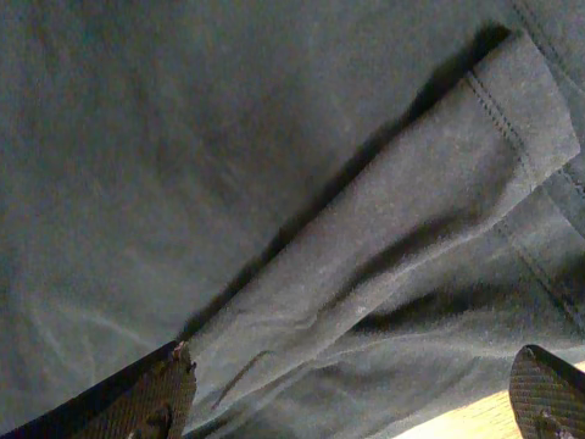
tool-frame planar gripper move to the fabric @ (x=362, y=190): right by 0.00 m; up by 0.01 m
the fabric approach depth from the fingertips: 0.09 m
